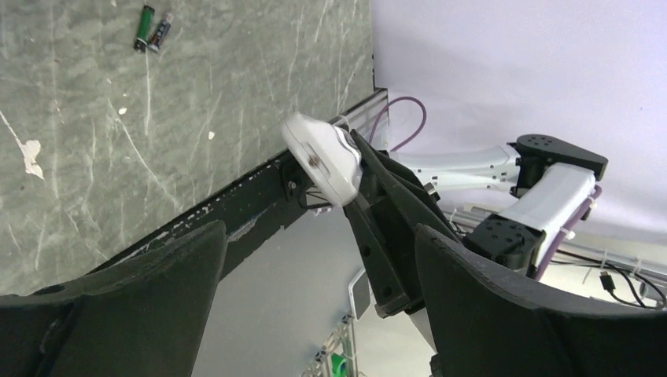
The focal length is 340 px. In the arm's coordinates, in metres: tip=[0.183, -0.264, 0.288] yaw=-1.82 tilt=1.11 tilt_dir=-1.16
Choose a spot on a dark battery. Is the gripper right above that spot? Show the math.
Dark battery: pixel (165, 23)
Spot straight below the gripper: (54, 156)
Gap right in the picture ≈ 0.111 m
Gap up in the picture ≈ 0.118 m
Picture right, in the arm's axes = (cos(yaw), sin(yaw)) = (cos(-1.82), sin(-1.82)) = (-0.247, -0.969)
Picture up, in the arm's axes = (-sin(yaw), cos(yaw)) = (0.969, -0.247)
Move = gap right * picture right + gap up * picture up = 0.111 * (-0.247, -0.969) + 0.118 * (0.969, -0.247) = (0.087, -0.137) m
New position = tip + move = (0.183, -0.264) + (0.087, -0.137) = (0.270, -0.401) m
Distance to move = sqrt(0.087^2 + (-0.137)^2) = 0.162 m
Lined up (within 0.02 m)? 0.162 >= 0.02, so no
